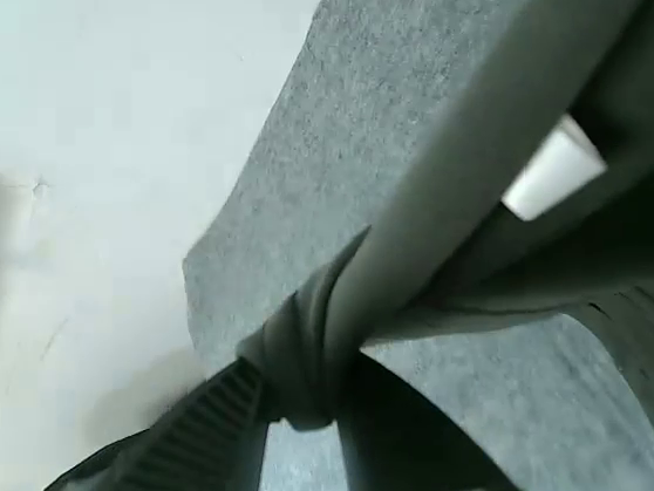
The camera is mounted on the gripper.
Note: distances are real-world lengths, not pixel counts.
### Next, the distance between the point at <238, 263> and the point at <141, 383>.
14.3 inches or so.

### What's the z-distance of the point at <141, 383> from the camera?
Approximately 32.4 inches.

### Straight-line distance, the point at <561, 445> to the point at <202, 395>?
Estimated: 8.7 inches.

